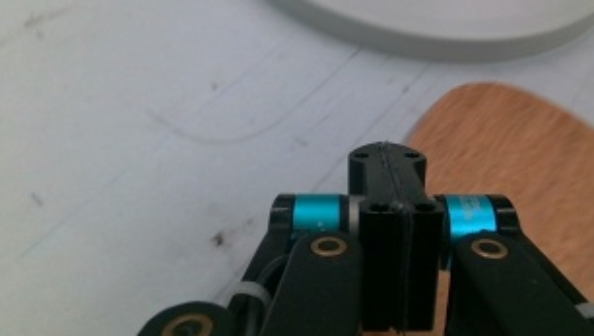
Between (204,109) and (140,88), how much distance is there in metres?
0.025

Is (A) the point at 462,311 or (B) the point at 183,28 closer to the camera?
(A) the point at 462,311

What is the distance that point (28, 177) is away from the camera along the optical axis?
13.9cm

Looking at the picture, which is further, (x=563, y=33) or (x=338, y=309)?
(x=563, y=33)

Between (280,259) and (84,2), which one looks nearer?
(280,259)

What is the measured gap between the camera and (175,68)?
0.528ft

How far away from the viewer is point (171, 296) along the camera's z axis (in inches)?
4.75

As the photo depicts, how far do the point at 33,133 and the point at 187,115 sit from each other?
0.049 meters

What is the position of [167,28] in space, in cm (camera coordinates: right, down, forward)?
(-5.0, -5.5, 17.1)

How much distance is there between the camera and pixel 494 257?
6.0cm

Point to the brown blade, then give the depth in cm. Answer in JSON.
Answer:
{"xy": [530, 179], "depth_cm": 13.1}

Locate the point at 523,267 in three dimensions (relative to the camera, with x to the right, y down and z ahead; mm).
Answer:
(32, 14, 58)

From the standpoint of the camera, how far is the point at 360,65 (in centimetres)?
16.2

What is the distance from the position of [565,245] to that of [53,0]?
0.209 metres

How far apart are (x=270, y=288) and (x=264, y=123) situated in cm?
9.0

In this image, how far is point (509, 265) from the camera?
0.058 m

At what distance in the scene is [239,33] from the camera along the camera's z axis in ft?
0.556

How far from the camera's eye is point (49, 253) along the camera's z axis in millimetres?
127
